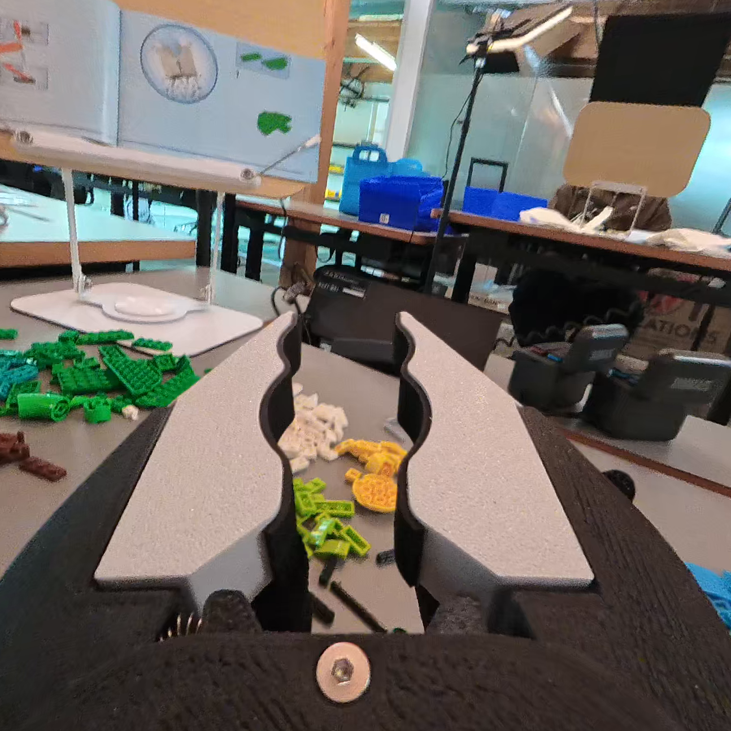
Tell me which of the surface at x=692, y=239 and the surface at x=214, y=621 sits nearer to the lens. the surface at x=214, y=621
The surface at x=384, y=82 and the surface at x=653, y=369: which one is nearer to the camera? the surface at x=653, y=369
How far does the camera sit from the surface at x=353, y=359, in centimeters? approx. 48.7cm
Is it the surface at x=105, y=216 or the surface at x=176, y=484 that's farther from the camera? the surface at x=105, y=216
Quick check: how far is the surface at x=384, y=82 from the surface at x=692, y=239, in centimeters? approx. 350.5cm
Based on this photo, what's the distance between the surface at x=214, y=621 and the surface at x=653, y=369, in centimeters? approx. 40.4cm
